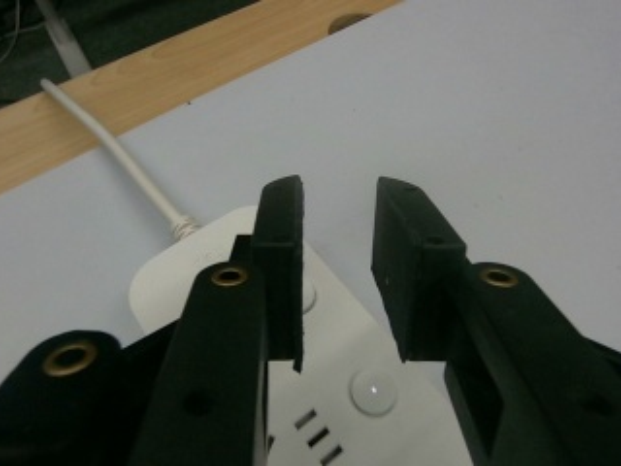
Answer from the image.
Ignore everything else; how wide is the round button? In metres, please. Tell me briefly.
Close to 0.015 m.
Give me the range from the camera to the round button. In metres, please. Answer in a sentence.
It's roughly 0.135 m from the lens.
